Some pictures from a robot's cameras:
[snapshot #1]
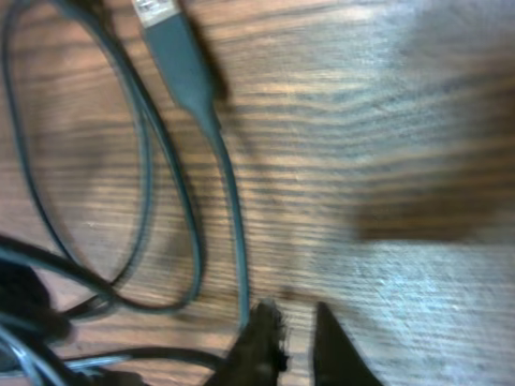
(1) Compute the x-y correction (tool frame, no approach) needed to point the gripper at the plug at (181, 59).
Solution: 0.038 m left, 0.064 m up
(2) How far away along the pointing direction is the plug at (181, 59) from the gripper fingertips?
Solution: 0.043 m
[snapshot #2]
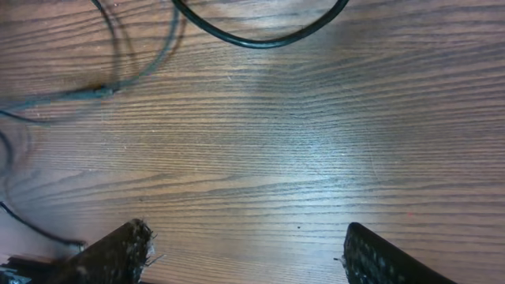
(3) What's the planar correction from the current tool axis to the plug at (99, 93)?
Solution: 0.132 m left, 0.017 m up
